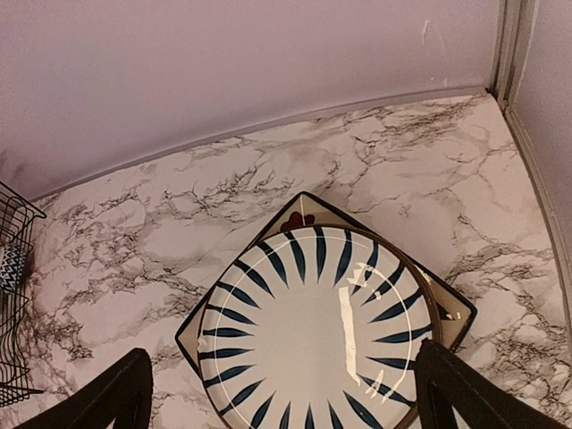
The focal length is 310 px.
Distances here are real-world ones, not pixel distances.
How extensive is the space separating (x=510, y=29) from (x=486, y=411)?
383 millimetres

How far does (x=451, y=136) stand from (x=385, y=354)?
24.8 cm

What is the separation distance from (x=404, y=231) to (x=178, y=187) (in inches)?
12.02

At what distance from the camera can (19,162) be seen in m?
0.51

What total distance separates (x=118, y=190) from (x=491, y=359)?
56.1 cm

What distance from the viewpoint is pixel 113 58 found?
0.33 m

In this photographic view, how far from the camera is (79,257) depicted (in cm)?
44.6

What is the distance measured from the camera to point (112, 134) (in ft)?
1.50

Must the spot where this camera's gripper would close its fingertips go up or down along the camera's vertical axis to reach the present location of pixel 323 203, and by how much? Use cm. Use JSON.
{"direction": "up", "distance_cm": 6.1}

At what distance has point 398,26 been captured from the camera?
0.931 ft

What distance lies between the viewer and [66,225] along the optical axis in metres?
0.50

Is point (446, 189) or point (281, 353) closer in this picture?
point (281, 353)

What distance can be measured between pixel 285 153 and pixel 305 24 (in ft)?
0.52

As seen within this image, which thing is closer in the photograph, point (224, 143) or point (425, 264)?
point (425, 264)

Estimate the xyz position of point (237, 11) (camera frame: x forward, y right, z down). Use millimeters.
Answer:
(281, -44, -216)

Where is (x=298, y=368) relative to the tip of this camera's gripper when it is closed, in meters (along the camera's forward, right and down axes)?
(0.137, 0.016, 0.076)

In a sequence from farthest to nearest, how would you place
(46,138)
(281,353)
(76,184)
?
(76,184), (46,138), (281,353)

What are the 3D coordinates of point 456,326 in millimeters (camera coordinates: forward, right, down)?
(211, 145, 93)

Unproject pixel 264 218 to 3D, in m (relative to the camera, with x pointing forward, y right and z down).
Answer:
(0.347, -0.015, 0.007)

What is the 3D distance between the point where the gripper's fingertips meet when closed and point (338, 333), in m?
0.15

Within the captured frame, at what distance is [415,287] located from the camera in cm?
21.8

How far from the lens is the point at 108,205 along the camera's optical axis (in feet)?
1.55

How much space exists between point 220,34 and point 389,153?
9.26 inches

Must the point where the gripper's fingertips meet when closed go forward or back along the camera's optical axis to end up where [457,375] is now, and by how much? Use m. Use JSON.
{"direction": "back", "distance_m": 0.027}

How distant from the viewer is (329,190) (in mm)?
333

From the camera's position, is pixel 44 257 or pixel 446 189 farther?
pixel 44 257

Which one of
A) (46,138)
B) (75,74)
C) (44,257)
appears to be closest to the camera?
(75,74)
